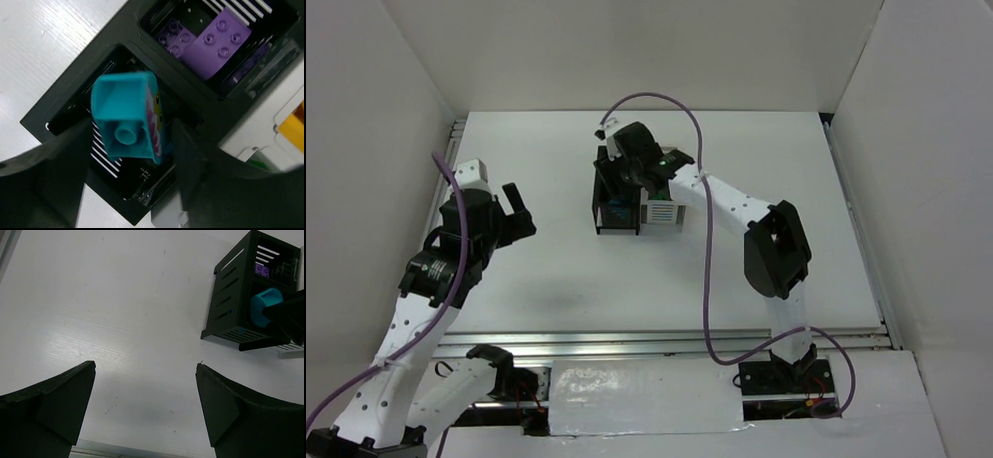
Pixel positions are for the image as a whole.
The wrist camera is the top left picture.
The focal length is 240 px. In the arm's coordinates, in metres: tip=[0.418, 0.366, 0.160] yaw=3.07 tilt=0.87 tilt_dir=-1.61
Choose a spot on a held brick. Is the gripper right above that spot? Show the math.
Held brick: pixel (127, 116)
Where the gripper would land: (131, 123)
Error right in the image ≈ -0.001 m
Error up in the image ≈ 0.007 m
Image right, in the arm's axes = (cos(yaw), sin(yaw)) = (cos(3.07), sin(3.07)) = (-0.997, 0.072)
Image up, in the arm's axes = (-sin(yaw), cos(yaw)) = (-0.072, -0.997)
Move = error right * image right + error up * image up = -0.001 * (-0.997, 0.072) + 0.007 * (-0.072, -0.997) = (0.000, -0.007) m
Target = tip + move = (0.418, 0.366) + (0.000, -0.007) = (0.418, 0.359) m
Distance to move = sqrt(0.000^2 + (-0.007)^2) = 0.007 m
Lined up (within 0.02 m)? 0.007 < 0.02, so yes
